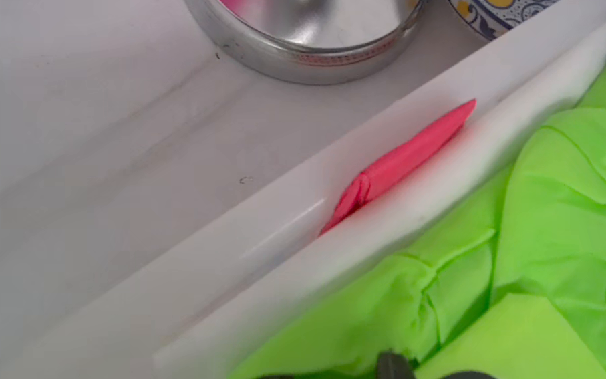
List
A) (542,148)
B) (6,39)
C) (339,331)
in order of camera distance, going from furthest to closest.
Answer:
1. (6,39)
2. (542,148)
3. (339,331)

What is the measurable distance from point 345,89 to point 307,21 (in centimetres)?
4.1

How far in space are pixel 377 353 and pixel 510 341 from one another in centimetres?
3.0

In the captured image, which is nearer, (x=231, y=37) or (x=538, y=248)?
(x=538, y=248)

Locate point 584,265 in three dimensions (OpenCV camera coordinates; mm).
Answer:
(72, 17, 117)

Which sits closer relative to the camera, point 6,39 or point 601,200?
point 601,200

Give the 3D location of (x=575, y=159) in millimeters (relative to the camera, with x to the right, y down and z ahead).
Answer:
(73, -8, 119)

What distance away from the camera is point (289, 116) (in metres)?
0.232

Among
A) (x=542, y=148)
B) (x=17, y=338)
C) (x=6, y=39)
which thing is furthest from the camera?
(x=6, y=39)

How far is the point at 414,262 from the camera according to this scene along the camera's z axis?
0.105 metres

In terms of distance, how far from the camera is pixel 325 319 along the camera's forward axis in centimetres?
9.8

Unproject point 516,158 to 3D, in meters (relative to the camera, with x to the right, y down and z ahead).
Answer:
(0.061, -0.009, 0.126)

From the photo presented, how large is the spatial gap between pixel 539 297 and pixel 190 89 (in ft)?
0.584

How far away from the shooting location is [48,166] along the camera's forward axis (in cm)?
20.5

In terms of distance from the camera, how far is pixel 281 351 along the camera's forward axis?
0.094 meters

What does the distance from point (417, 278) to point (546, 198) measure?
1.63 inches

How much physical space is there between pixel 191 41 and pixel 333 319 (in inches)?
7.02

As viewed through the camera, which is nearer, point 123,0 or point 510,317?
point 510,317

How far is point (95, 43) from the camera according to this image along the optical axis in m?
0.222

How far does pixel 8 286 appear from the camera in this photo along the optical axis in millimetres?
192

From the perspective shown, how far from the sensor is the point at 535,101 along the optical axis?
0.412ft

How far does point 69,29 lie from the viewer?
221 millimetres

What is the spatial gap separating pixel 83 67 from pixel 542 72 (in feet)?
0.662
